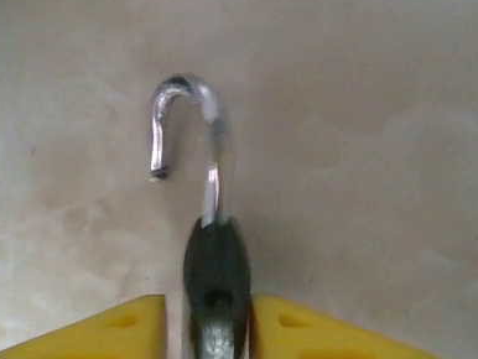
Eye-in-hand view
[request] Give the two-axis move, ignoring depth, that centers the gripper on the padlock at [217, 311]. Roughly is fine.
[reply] 2 mm right and 9 mm up.
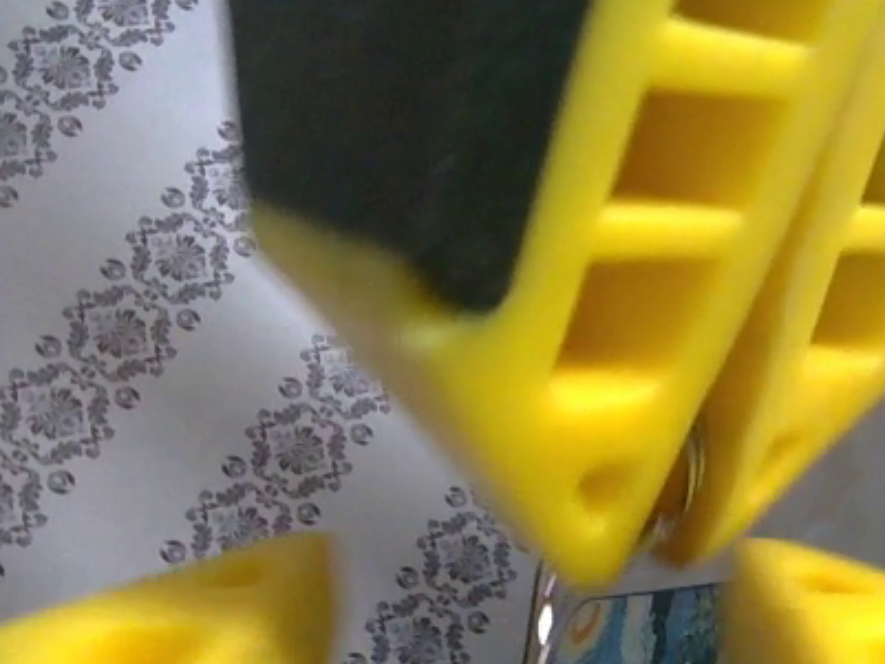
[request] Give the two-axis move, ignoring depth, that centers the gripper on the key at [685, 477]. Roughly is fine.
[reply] 12 mm right and 27 mm up.
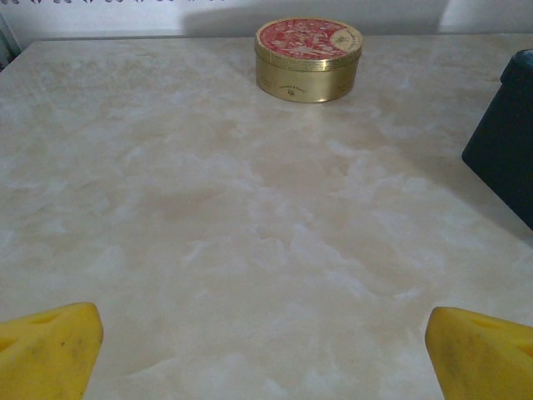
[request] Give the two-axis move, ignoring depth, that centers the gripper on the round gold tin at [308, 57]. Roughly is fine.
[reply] 37 mm right and 61 mm up.
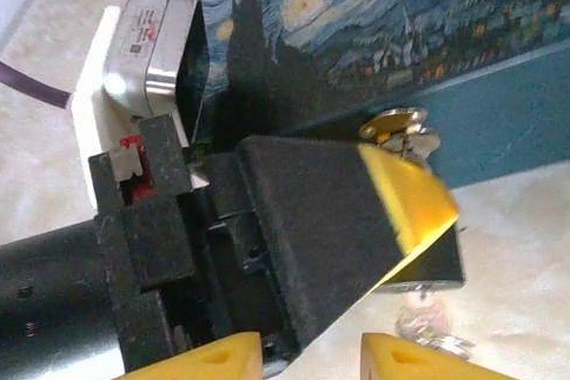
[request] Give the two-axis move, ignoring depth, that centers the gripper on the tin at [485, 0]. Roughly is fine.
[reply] 54 mm right and 61 mm up.
